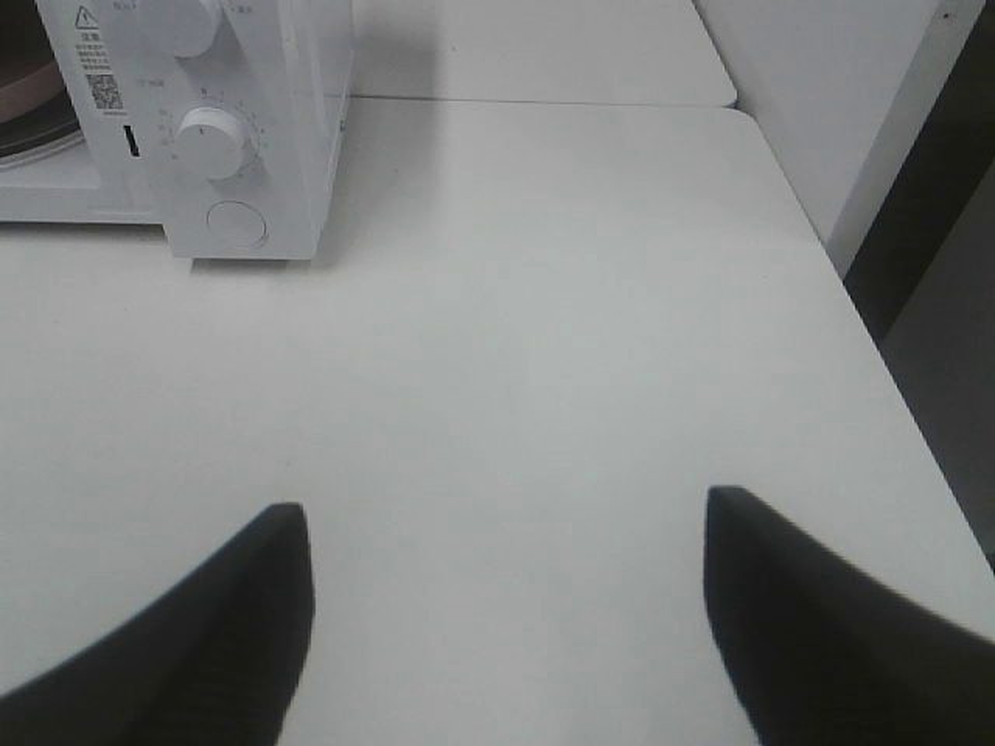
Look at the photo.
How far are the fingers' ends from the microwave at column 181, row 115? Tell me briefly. Around 0.390 m, I'd say.
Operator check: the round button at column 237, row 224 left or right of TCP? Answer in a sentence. Pretty sure it's left.
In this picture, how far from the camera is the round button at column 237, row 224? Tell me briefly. Looks like 0.489 m.
